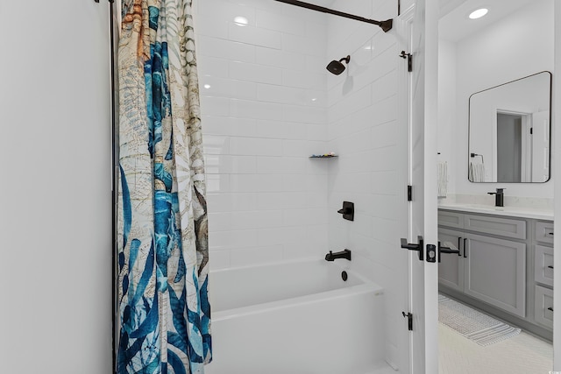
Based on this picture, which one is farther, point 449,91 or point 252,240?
point 449,91

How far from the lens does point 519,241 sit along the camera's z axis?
6.86ft

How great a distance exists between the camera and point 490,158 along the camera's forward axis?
8.87 feet

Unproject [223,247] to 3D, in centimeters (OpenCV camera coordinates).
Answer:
(-45, 47, 201)

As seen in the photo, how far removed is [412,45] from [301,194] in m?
1.31

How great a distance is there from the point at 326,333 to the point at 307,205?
3.46 ft

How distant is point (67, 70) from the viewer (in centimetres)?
62

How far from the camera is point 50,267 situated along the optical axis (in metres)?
0.52

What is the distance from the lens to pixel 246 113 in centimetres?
208

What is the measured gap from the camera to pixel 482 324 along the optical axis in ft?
7.36

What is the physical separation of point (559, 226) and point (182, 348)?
4.19ft

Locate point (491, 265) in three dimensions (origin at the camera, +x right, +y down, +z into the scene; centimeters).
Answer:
(191, 71, 232)

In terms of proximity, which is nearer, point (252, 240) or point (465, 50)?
point (252, 240)

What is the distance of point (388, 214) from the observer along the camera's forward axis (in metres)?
1.58

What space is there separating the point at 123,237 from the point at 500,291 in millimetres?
2898

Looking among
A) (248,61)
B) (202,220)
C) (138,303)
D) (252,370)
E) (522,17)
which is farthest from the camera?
(522,17)

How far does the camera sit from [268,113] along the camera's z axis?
2.14m

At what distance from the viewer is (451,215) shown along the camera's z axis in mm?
2682

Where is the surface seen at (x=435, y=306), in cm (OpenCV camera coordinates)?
(58, 45, 96)

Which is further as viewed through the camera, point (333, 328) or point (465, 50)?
point (465, 50)

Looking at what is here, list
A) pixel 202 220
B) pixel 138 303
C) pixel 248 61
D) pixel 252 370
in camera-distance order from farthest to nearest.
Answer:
1. pixel 248 61
2. pixel 252 370
3. pixel 202 220
4. pixel 138 303

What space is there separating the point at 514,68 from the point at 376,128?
2.03 metres

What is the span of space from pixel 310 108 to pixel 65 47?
73.0 inches
